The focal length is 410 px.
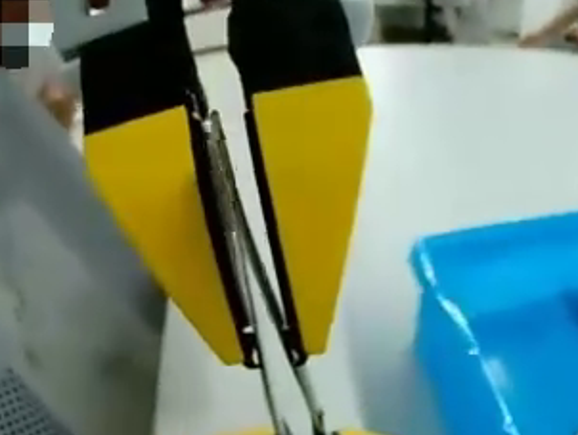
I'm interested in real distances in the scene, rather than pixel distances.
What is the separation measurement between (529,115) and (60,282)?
1.490ft

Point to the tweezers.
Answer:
(242, 240)

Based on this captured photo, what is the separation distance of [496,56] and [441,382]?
0.647 meters

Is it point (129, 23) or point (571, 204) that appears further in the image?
point (571, 204)

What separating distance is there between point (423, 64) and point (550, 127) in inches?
9.68

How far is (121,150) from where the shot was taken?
68mm

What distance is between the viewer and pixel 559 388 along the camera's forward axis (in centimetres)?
13.9

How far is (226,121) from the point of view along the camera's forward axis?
0.418 metres

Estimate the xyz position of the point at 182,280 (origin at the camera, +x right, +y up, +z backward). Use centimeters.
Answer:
(-1.9, -1.1, -7.0)

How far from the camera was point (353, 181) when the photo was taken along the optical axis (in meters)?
0.069

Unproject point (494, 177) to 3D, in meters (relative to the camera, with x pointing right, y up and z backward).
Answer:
(0.159, 0.032, -0.285)

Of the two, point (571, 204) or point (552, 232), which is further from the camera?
point (571, 204)

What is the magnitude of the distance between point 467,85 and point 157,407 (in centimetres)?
49.1

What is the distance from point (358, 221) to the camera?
25.6 centimetres

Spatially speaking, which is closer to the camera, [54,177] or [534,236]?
[534,236]

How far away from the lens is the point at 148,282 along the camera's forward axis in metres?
0.223

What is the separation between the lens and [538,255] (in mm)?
161

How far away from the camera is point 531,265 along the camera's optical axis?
0.537 feet
